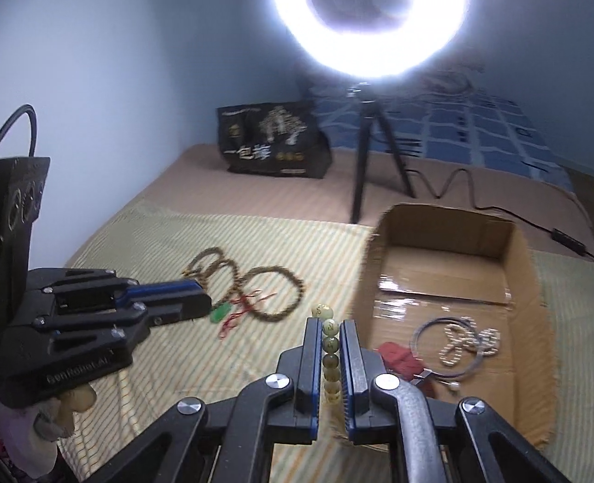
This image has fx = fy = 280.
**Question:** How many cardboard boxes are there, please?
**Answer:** One.

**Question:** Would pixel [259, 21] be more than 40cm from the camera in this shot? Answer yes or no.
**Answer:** Yes.

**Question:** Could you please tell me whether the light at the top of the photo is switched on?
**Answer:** Yes, it is on.

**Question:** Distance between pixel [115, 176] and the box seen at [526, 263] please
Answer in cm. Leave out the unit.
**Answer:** 79.6

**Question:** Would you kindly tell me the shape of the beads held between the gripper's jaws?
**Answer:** They are round.

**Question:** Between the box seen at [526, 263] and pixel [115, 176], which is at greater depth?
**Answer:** pixel [115, 176]

